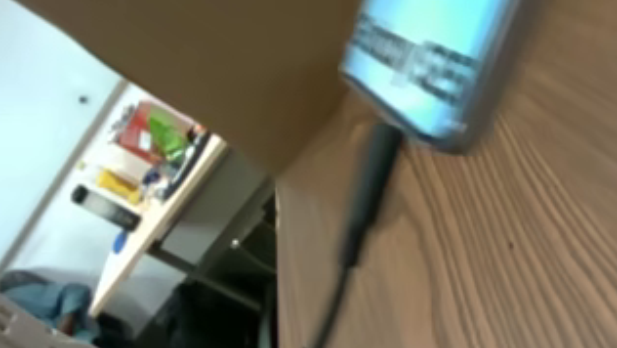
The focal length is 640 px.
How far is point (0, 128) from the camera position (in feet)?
7.224

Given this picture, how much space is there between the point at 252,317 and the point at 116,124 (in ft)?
2.752

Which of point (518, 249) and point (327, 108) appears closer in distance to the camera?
point (518, 249)

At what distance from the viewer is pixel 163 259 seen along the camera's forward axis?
7.418ft

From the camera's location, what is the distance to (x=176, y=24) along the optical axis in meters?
0.762

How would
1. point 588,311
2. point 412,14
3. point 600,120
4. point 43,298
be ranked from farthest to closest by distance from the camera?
1. point 43,298
2. point 600,120
3. point 588,311
4. point 412,14

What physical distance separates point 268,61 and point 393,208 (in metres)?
0.318

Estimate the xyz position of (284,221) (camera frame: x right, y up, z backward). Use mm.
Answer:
(-26, -55, -743)

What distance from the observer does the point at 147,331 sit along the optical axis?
240.9cm

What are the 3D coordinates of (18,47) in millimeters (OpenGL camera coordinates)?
(-934, 410, -2127)

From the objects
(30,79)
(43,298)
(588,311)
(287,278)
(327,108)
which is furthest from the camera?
(43,298)

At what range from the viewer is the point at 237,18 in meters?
0.751

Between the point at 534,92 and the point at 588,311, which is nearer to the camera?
the point at 588,311

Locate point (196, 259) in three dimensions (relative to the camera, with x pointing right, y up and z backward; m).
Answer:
(-0.390, -0.300, -2.290)

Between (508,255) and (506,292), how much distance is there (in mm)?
25

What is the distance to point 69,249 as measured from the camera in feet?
7.684

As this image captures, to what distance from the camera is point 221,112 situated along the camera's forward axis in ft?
2.655

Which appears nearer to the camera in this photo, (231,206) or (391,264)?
(391,264)

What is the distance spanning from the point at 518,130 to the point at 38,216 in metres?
2.171

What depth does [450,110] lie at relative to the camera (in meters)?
0.100

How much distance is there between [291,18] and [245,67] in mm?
85

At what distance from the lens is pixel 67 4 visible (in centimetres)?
76.6

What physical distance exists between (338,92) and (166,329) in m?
1.700
